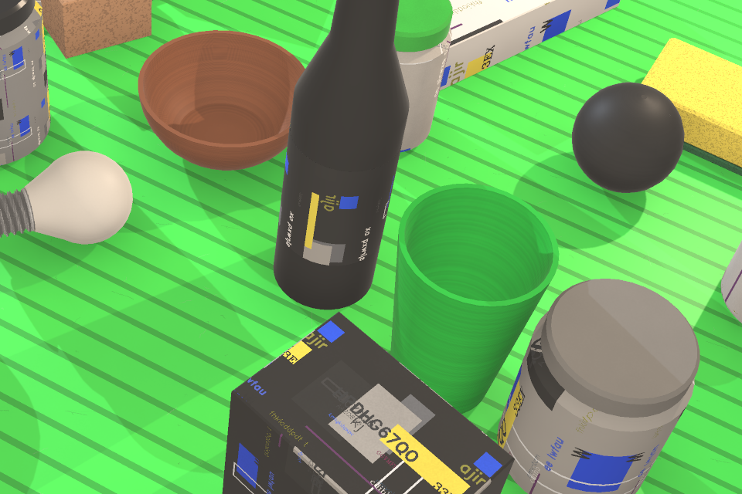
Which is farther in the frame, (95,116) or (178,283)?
(95,116)

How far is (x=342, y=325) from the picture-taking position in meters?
0.517

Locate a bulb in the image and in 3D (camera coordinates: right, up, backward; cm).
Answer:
(71,200), at (-16.7, 2.6, -69.7)

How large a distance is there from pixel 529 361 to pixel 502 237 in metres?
0.077

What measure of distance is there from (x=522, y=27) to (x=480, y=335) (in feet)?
1.105

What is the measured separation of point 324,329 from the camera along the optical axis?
514mm

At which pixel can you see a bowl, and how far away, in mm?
(220, 97), 823 mm

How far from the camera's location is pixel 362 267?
70.9cm

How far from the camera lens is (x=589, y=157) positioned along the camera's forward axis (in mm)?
792

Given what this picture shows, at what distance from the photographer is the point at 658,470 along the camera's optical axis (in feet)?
2.248

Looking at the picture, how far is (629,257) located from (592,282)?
170 millimetres

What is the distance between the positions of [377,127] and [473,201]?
6.9 cm

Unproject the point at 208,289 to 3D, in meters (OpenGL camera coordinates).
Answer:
(-0.094, -0.024, -0.726)

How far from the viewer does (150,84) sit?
2.577 ft

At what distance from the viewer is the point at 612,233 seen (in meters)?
0.800

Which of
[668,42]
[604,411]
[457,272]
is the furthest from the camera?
[668,42]

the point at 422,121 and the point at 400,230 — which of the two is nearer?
the point at 400,230

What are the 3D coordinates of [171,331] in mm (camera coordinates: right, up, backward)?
(-112, -47, -703)

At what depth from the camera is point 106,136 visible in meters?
0.796
